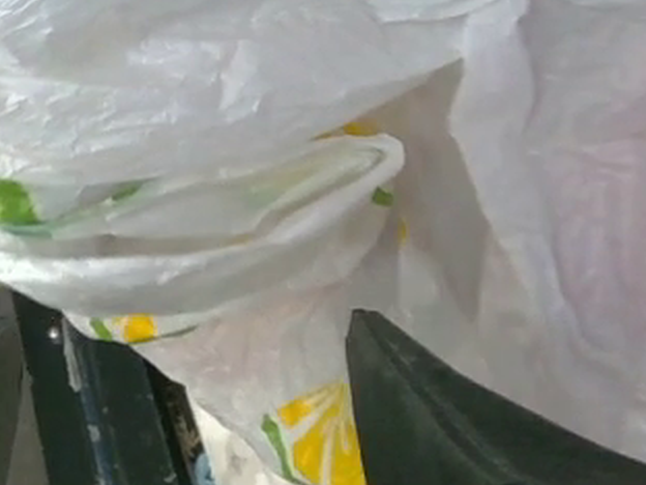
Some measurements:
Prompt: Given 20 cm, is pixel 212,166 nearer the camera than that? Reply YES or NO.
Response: YES

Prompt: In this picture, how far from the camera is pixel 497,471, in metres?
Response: 0.080 m

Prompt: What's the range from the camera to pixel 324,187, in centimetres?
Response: 14.4 cm

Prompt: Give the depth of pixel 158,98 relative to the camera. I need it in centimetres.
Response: 13.2 cm

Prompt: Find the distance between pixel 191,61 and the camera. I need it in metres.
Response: 0.134 m

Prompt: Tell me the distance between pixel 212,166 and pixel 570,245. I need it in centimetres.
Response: 8.1 cm

